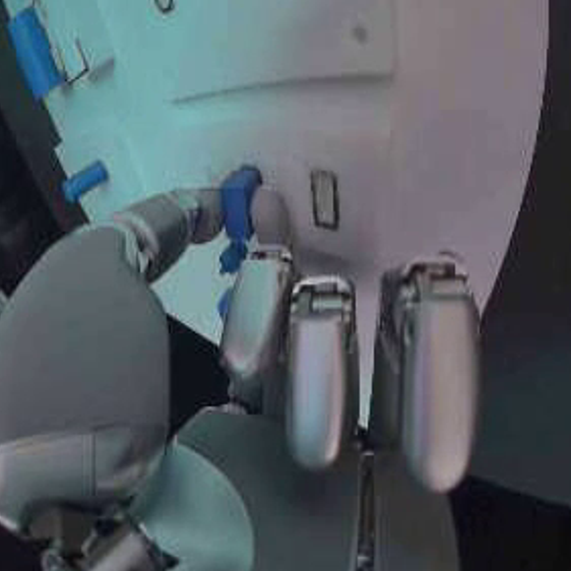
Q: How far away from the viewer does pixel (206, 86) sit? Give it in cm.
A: 11.0 centimetres
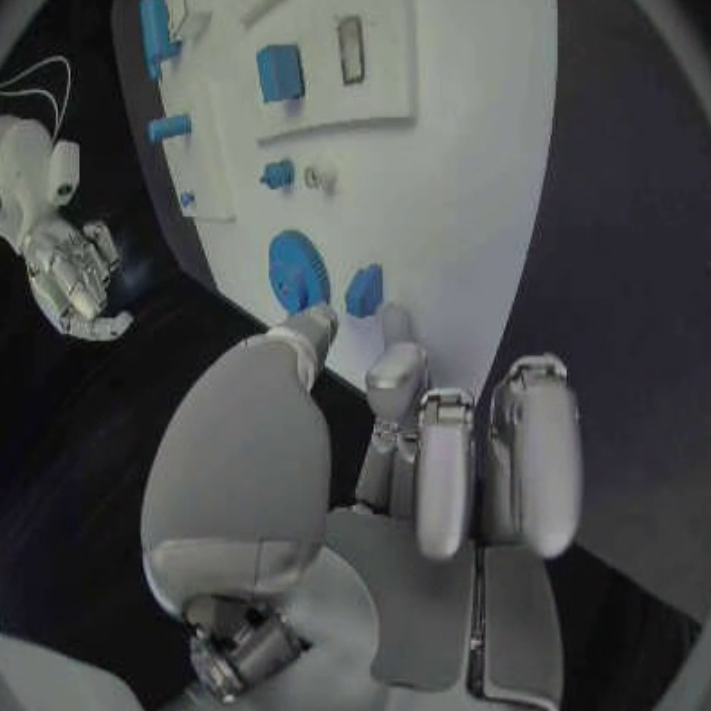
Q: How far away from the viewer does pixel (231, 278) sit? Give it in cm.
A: 31.0 centimetres
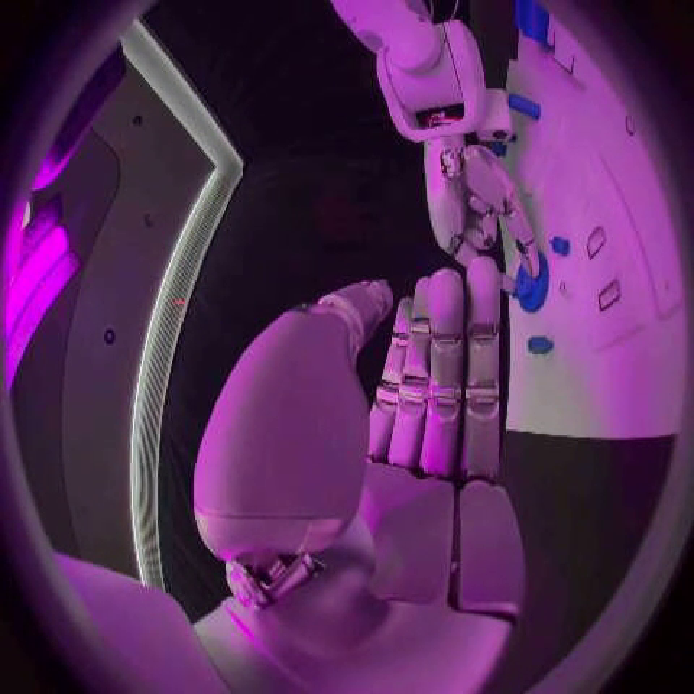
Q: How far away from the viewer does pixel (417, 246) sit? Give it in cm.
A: 72.6 centimetres
